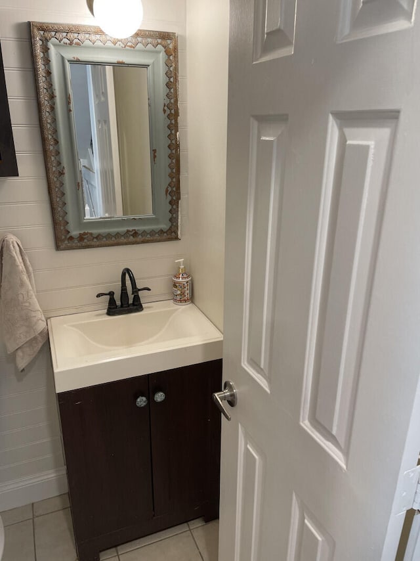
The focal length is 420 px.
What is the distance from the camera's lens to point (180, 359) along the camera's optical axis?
150 centimetres

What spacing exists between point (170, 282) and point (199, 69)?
867 mm

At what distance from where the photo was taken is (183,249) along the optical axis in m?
1.86

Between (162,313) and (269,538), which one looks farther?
(162,313)

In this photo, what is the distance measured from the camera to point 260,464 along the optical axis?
3.31ft

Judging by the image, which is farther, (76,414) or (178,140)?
(178,140)

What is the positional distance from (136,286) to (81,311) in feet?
0.82

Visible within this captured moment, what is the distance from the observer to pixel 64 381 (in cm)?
135

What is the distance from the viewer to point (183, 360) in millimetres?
1505

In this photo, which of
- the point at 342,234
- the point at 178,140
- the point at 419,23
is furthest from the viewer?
the point at 178,140

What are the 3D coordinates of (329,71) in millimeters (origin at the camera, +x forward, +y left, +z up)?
(612, -175, 304)

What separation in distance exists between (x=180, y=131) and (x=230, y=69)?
0.84 meters

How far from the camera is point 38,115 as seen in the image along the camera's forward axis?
1.49 meters

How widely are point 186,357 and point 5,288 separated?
71 centimetres

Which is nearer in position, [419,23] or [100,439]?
[419,23]

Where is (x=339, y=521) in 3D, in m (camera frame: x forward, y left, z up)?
(0.74, -0.23, -0.43)

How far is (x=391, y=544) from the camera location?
661mm

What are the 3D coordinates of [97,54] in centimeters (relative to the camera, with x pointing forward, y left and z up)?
(149, 40, 80)

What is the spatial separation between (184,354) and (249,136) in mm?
868

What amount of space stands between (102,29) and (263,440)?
54.5 inches

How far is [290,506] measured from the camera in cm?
89

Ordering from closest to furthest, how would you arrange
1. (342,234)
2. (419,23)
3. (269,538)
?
(419,23), (342,234), (269,538)

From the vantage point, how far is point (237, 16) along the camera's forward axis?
0.83 metres
